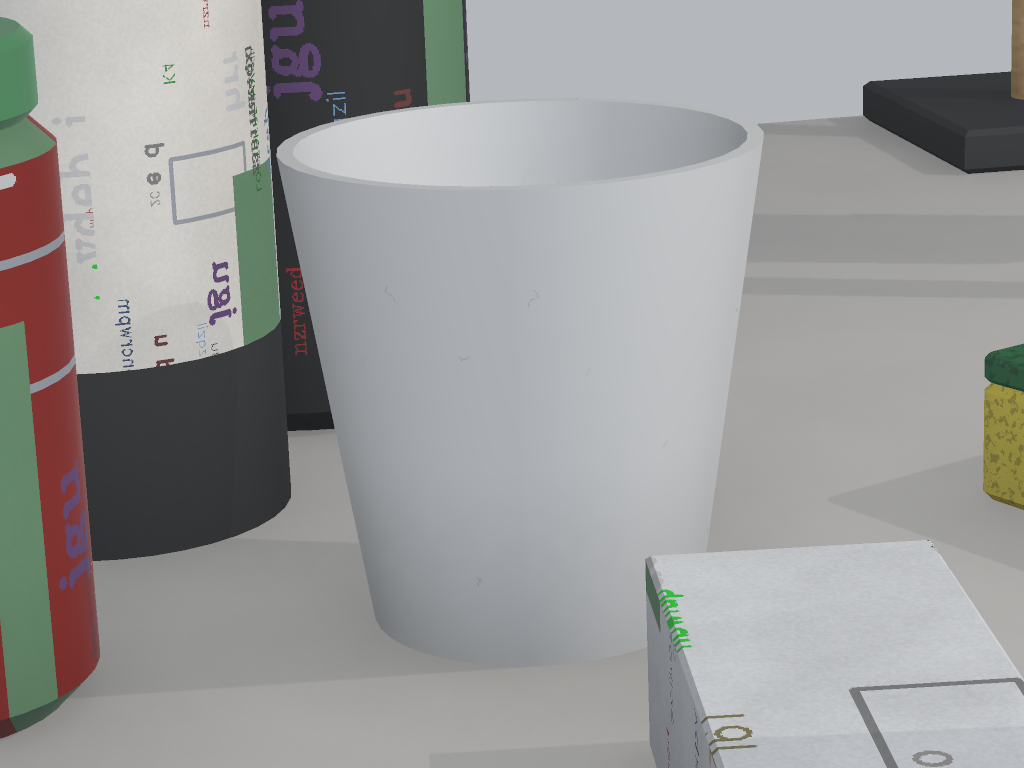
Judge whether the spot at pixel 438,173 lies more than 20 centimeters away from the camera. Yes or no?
yes
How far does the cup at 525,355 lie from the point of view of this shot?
45.5 centimeters
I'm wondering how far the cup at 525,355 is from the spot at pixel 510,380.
0.5 centimeters
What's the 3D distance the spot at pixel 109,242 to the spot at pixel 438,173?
6.7 centimeters
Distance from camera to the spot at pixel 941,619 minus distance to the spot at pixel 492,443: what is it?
-6.2 centimeters
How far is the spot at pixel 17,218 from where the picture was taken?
43.5 centimeters
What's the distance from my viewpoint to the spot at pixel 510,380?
45.7 centimeters
